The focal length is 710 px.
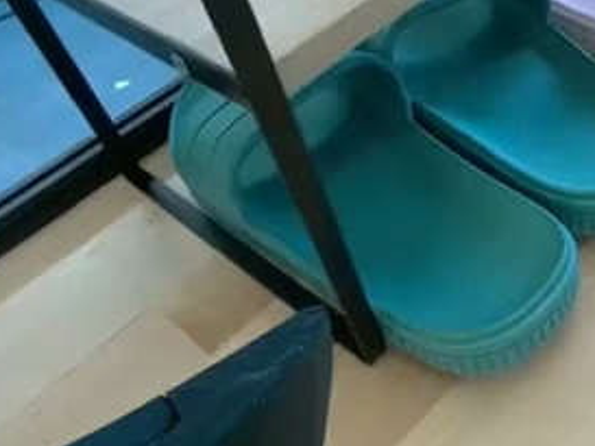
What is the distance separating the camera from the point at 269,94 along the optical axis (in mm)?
197

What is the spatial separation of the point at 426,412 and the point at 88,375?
159mm

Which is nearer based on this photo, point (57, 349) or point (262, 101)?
point (262, 101)

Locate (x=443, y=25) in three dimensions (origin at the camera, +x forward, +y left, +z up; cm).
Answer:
(37.5, -7.9, 10.8)

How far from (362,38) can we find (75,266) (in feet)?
0.779

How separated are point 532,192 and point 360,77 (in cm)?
10.7

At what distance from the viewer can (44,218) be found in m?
0.424

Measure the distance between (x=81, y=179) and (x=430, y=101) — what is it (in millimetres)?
204

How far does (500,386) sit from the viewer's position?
26.8 centimetres

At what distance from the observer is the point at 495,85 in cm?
35.8

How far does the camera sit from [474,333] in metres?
0.251

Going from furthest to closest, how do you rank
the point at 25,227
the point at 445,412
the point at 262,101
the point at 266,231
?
the point at 25,227 → the point at 266,231 → the point at 445,412 → the point at 262,101

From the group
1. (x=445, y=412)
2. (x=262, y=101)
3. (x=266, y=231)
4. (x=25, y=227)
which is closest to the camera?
(x=262, y=101)

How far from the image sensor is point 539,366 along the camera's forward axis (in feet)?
0.879

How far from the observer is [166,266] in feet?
1.232

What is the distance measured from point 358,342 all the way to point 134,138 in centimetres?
22.1

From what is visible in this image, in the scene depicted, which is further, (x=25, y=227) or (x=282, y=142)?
(x=25, y=227)

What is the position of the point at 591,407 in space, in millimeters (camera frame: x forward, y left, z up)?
(250, -110, -70)

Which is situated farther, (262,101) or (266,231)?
(266,231)

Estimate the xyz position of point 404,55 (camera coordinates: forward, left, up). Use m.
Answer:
(0.379, -0.058, 0.091)

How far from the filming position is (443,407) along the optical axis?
0.271m

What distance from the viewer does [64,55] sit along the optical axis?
0.395 meters

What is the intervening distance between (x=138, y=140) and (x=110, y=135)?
1.7 centimetres
